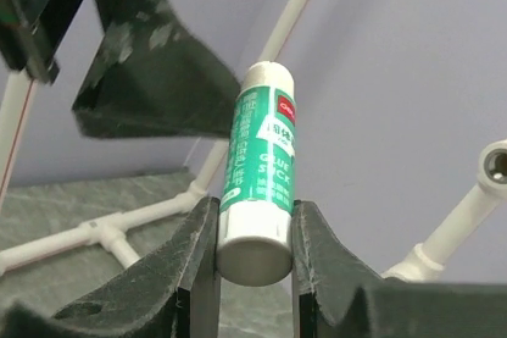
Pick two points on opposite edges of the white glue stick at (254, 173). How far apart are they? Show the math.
Actual span ≈ 1.8 cm
Endpoints: (225, 173), (292, 174)
Apparent span = √((292 - 225)² + (174 - 173)²) = 67 px
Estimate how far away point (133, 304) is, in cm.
7.7
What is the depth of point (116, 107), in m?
0.208
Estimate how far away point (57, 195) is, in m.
0.813
